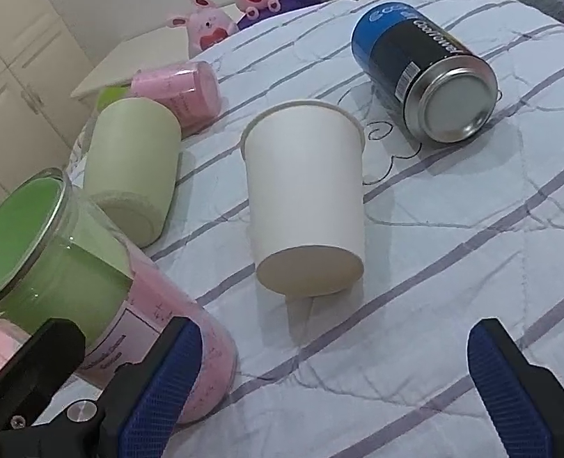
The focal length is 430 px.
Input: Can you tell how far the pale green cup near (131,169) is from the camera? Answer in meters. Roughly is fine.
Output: 0.28 meters
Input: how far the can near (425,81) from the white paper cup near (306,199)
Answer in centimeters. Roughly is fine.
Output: 10 centimeters
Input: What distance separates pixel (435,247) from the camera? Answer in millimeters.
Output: 209 millimeters
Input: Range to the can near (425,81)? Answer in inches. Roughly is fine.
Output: 9 inches
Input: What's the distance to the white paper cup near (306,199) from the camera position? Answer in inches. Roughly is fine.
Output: 8 inches
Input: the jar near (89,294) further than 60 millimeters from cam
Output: yes
